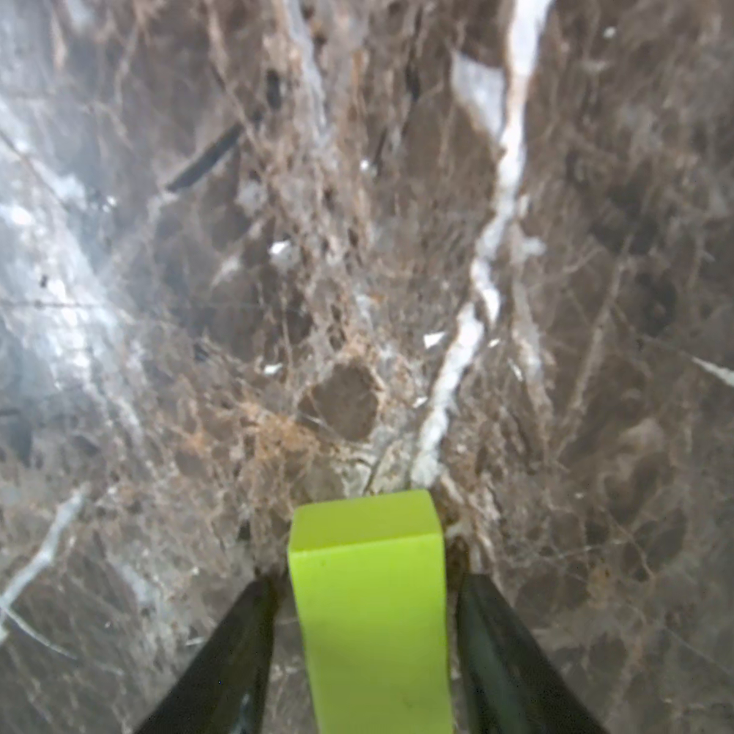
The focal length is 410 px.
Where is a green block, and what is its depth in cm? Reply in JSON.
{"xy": [367, 544], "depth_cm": 7.8}
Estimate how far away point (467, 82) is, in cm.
7.1
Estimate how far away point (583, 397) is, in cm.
8.9
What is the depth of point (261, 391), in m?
0.082
